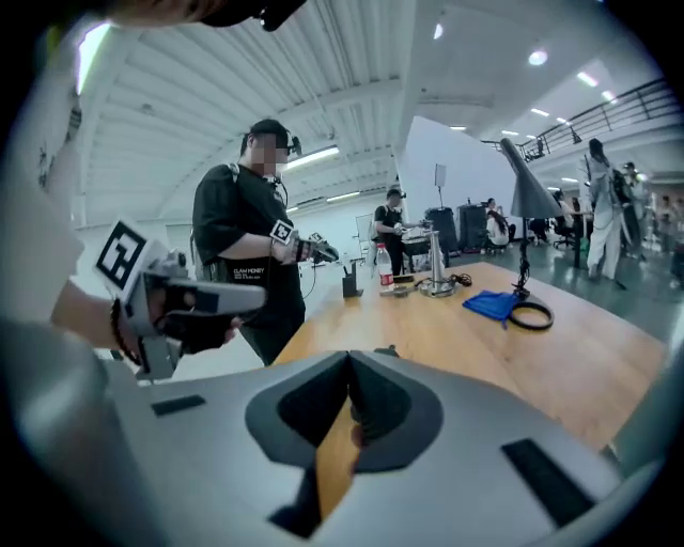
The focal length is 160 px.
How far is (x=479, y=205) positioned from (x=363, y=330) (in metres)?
3.895

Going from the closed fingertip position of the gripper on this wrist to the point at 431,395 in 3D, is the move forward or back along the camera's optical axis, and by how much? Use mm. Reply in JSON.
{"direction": "back", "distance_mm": 60}

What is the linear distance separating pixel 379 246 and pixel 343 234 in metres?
4.929

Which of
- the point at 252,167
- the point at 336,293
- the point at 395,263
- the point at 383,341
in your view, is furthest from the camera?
the point at 395,263

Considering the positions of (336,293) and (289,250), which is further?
(336,293)

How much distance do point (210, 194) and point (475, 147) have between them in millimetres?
5280

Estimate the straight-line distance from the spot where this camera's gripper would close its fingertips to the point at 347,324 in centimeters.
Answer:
43.6

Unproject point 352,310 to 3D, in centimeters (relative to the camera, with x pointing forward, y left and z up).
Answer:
(62.5, -2.5, -15.7)

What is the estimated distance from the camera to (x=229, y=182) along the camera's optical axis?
0.467 metres

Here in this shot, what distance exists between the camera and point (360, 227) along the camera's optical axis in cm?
542.1

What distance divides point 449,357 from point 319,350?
12.61 inches

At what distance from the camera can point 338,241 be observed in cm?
556.2

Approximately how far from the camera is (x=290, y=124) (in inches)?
73.62

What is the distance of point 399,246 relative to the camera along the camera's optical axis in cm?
202.7

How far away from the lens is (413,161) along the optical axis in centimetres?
299.1

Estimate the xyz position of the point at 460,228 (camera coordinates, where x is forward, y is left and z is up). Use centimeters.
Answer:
(301.3, -247.9, 92.9)

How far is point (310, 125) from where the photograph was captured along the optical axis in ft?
6.623

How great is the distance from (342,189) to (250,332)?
17.562 ft

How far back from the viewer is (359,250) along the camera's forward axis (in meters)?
5.583

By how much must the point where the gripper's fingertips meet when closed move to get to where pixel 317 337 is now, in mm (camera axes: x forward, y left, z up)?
(373, 80, -155)

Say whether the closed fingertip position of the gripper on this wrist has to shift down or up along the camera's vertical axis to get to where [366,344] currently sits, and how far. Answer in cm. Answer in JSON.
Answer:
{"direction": "down", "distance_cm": 14.1}

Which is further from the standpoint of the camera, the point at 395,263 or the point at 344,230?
the point at 344,230

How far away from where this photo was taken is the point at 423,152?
2940 millimetres

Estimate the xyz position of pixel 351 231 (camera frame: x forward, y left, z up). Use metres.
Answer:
(5.468, -0.181, 1.368)

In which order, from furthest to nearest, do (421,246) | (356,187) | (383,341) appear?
(356,187) > (421,246) > (383,341)

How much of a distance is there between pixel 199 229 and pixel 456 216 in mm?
4260

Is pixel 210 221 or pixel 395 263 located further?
pixel 395 263
